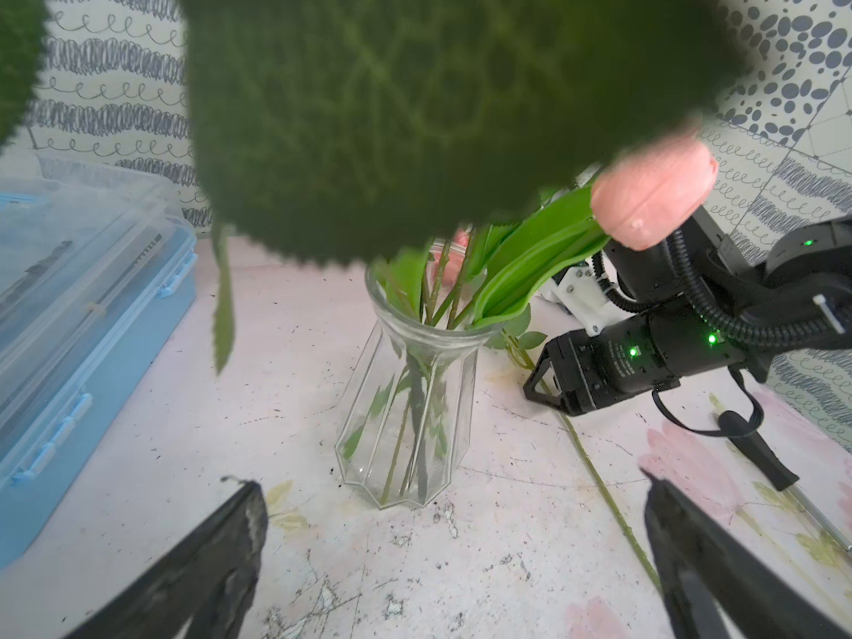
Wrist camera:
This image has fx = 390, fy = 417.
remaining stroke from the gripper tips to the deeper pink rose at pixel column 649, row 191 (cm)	6.2
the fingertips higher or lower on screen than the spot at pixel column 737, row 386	lower
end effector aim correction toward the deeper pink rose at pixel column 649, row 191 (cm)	right: 6.2; up: 5.7
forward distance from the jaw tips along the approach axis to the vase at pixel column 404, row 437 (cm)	13.3
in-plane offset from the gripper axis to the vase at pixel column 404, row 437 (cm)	left: 3.6; down: 12.1
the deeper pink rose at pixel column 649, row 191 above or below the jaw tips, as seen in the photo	above
